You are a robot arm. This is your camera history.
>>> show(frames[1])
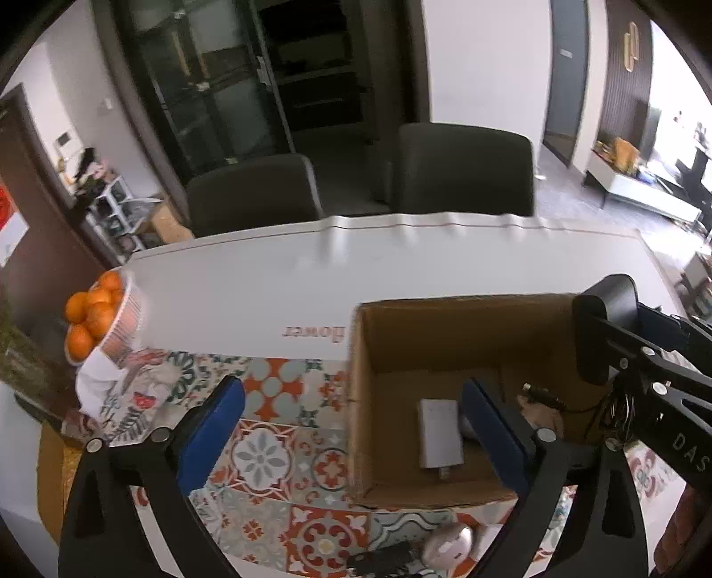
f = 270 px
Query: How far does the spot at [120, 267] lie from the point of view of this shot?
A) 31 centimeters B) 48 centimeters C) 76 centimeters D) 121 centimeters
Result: B)
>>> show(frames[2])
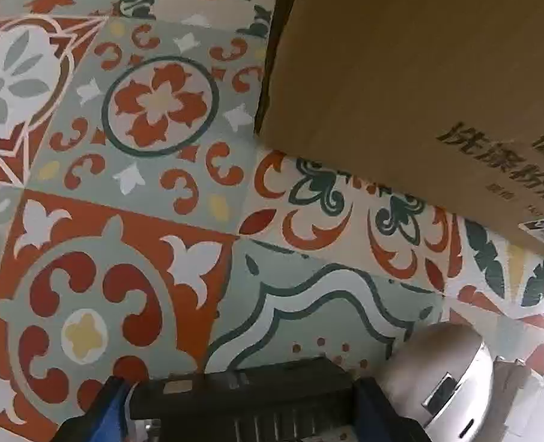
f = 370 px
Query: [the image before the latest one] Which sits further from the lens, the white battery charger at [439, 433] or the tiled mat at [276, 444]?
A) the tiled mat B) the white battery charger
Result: A)
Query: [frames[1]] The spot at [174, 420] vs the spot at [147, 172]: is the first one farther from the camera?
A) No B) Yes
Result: A)
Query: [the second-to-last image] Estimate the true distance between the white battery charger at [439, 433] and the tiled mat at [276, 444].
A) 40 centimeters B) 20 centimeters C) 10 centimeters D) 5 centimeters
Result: B)
